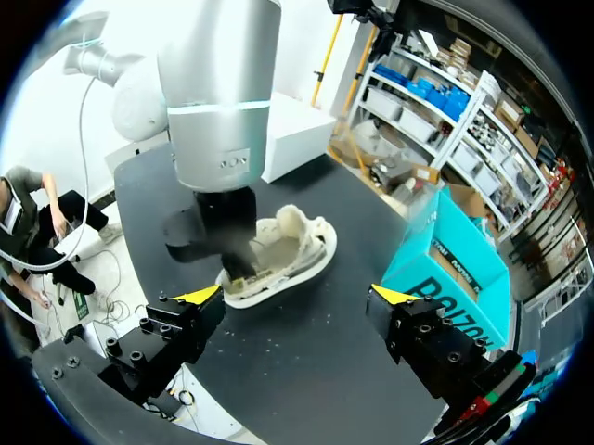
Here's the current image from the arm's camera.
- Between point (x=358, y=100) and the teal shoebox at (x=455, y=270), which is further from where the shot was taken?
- point (x=358, y=100)
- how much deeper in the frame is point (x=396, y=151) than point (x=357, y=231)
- about 146.8 centimeters
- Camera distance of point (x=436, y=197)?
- about 43.1 centimeters
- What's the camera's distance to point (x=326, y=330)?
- about 32.2 centimeters
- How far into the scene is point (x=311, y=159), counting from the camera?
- about 64.3 centimeters
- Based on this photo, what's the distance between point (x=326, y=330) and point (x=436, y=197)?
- about 43.1 centimeters
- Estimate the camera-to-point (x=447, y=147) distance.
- about 151.0 centimeters
